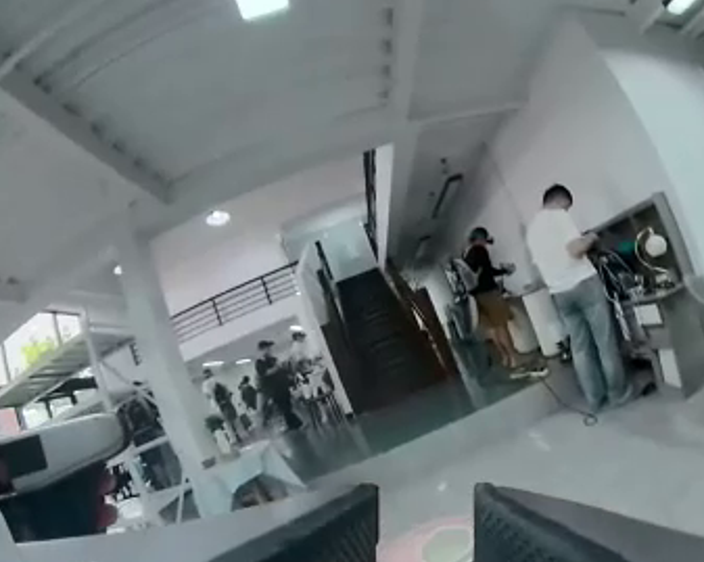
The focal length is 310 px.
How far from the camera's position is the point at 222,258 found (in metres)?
6.92

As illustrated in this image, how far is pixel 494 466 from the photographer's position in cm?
173.5

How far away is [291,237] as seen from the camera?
7.00 meters

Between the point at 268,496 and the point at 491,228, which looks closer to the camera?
the point at 268,496

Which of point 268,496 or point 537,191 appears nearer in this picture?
point 268,496

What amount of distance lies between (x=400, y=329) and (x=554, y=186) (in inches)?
155.69

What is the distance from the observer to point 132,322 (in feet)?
8.07

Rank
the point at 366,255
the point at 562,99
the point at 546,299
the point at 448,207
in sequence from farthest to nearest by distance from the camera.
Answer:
the point at 366,255
the point at 448,207
the point at 546,299
the point at 562,99

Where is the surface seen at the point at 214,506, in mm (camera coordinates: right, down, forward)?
(-958, 1386, 1719)

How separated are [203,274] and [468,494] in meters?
6.81

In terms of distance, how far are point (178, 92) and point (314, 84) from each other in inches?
35.78

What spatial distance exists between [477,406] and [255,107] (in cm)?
291.2

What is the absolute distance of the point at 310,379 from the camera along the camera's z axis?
471.2cm

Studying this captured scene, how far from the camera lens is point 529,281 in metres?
3.54

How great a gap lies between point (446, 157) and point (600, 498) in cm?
375.2

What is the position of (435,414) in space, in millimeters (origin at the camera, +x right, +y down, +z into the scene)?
(739, 1227, 2658)

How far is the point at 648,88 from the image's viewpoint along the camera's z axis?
5.059ft

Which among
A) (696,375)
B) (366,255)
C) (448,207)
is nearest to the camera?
(696,375)

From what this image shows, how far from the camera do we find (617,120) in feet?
5.52

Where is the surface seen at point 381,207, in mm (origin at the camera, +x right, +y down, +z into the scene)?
(403, -1067, 4619)

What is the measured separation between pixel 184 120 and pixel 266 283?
4.97 metres

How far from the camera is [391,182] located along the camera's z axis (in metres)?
3.50

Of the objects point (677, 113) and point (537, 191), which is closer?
point (677, 113)
